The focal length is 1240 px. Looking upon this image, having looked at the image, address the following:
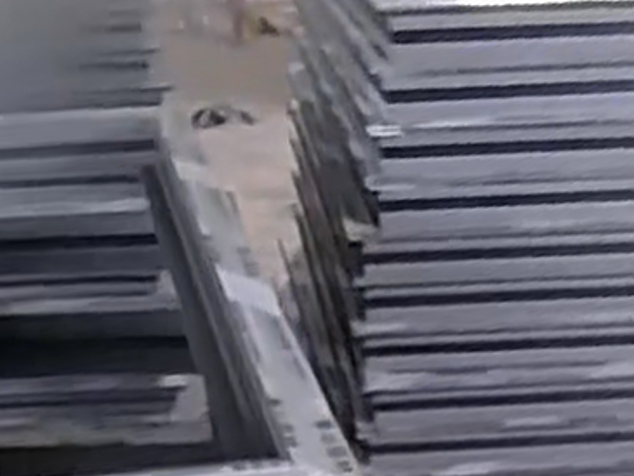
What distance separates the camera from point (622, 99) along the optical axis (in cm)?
175.8

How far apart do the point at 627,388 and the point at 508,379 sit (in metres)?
0.177

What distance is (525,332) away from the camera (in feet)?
6.330

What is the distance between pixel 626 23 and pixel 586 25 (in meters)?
0.055

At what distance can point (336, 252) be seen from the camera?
1.998m

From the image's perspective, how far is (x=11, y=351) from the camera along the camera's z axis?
4.903 ft

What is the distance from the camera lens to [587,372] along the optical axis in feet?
6.298

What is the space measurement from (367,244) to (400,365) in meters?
0.199

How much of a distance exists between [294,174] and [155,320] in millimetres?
615

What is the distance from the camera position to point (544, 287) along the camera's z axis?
1.904m

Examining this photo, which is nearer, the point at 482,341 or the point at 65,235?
the point at 65,235

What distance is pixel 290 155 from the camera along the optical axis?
2.038m

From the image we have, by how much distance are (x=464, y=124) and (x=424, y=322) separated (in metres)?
0.321

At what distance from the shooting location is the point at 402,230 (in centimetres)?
195.3

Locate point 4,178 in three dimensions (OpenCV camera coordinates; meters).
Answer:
(-0.395, -0.076, 1.538)

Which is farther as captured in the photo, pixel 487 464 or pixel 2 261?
pixel 487 464

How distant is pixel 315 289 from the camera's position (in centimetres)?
200.8

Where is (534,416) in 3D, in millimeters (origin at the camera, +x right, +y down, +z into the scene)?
(336, 277, 1954)

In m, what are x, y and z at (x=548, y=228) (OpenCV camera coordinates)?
(0.343, -0.014, 1.873)

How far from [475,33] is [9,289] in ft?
2.663
